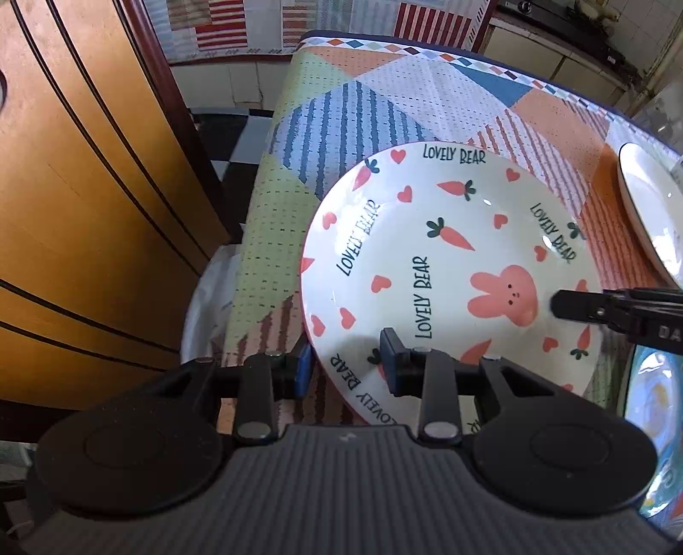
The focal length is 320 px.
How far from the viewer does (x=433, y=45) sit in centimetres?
32.9

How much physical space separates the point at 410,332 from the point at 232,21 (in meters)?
1.170

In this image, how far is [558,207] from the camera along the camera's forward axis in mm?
187

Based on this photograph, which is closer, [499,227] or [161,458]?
[161,458]

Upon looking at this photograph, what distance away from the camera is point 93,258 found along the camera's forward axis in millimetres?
238

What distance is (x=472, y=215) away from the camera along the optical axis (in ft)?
0.674

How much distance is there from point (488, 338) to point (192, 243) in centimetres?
39.3

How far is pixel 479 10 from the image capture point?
28.96 inches

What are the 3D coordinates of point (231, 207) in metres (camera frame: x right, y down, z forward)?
(-0.181, -0.089, 0.481)

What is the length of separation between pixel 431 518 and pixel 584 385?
0.167 m

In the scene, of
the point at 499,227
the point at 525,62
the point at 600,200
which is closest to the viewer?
the point at 499,227

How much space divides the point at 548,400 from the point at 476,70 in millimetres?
384

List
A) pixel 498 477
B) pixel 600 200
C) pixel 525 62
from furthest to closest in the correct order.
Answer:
pixel 525 62
pixel 600 200
pixel 498 477

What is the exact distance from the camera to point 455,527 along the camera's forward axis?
35 mm

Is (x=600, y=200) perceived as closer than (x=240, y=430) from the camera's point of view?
No

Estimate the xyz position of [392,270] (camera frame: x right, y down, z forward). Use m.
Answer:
(0.028, 0.004, 0.186)

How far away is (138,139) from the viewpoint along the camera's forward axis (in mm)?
262

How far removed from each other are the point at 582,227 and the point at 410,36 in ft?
3.254

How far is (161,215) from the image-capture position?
0.336 meters

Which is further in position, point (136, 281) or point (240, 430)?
point (136, 281)

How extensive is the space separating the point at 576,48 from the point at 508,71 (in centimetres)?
102.1

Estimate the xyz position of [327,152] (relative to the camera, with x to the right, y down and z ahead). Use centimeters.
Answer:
(-1.4, -8.6, 23.6)

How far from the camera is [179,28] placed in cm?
80.1
